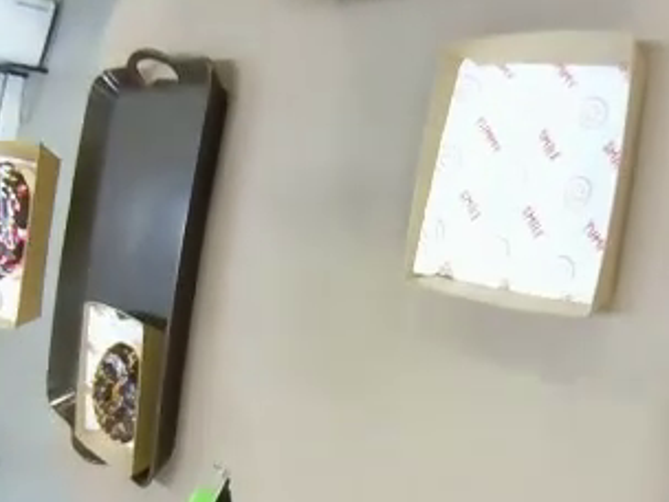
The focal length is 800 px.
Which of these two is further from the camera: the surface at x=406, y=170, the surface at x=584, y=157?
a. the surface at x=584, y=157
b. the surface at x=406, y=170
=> b.
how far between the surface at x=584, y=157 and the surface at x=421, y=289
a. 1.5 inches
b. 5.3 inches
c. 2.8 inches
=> b.
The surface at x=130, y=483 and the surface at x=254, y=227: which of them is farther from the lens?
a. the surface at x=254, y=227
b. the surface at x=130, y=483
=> b.
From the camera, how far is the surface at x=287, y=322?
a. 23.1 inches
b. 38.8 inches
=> a.
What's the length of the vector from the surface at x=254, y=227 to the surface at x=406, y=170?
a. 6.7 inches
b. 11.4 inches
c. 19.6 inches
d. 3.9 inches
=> a.
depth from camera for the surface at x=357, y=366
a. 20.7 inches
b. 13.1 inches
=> a.
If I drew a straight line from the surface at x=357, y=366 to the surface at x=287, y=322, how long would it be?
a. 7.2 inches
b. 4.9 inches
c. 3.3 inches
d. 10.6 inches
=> c.
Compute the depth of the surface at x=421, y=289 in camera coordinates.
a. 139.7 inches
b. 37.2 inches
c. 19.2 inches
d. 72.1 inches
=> c.
